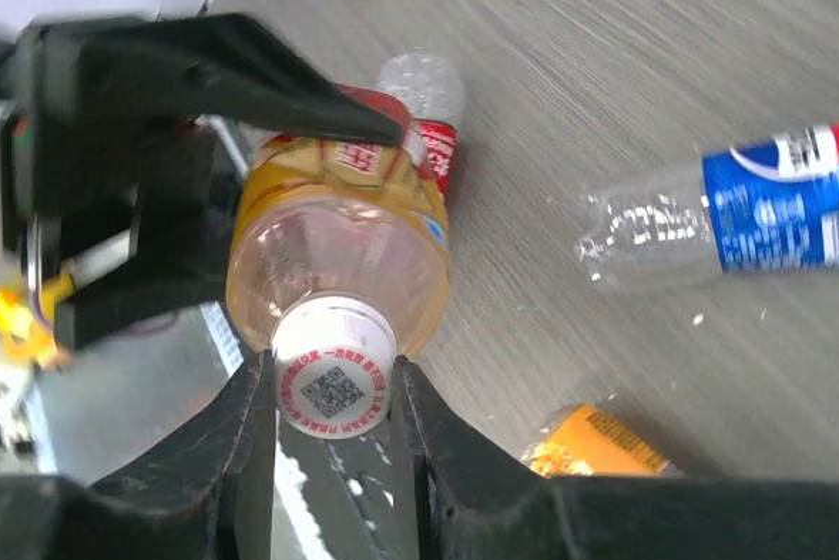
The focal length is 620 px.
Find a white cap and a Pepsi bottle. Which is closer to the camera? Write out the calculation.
White cap: at (335, 339), depth: about 13.8 cm
Pepsi bottle: at (818, 197), depth: about 25.5 cm
Depths: 13.8 < 25.5
Answer: white cap
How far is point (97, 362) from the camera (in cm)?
73.9
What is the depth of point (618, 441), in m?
0.300
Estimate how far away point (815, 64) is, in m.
0.306
